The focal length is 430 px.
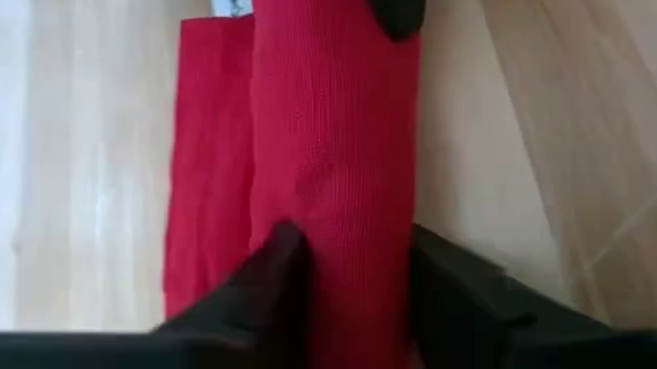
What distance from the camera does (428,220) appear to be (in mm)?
111

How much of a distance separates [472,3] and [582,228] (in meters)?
0.06

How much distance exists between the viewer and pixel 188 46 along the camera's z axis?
0.15 metres

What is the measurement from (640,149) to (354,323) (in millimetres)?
71

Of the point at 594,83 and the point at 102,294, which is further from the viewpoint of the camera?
the point at 102,294

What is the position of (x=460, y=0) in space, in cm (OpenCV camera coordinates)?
(3.5, -4.9, 11.4)

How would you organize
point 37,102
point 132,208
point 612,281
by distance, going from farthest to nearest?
point 37,102 → point 132,208 → point 612,281

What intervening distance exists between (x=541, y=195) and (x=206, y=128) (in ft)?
0.34

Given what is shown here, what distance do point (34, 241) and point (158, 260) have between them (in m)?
0.09

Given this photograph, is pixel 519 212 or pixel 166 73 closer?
pixel 519 212

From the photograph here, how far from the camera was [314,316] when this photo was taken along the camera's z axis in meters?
0.09

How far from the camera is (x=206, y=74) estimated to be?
14.8 cm

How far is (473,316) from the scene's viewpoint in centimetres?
7.0

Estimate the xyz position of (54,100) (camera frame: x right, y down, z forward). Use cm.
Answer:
(-13.5, -4.1, 20.2)

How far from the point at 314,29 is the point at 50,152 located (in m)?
0.17

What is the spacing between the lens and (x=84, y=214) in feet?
0.59

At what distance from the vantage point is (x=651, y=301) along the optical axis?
8.8 cm

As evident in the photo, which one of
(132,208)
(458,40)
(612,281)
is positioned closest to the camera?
(612,281)

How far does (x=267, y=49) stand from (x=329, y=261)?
51mm

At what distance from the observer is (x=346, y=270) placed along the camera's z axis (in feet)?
0.30

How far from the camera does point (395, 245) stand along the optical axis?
9.6 centimetres

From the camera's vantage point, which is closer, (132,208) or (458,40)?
(458,40)

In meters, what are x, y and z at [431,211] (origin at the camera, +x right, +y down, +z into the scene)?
(0.026, 0.007, 0.110)
